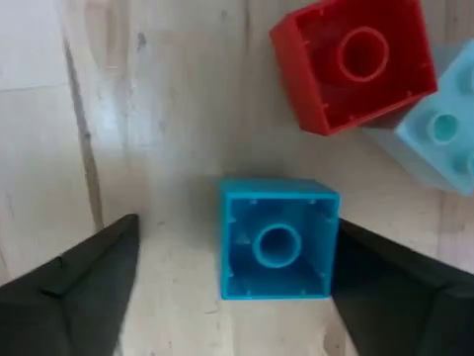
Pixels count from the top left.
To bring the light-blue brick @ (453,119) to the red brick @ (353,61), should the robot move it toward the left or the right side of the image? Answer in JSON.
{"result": "left"}
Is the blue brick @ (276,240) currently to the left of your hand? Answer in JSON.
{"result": false}
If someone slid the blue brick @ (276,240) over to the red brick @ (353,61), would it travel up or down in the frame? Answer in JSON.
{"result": "up"}
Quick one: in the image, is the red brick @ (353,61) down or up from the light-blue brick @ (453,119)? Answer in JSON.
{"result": "up"}
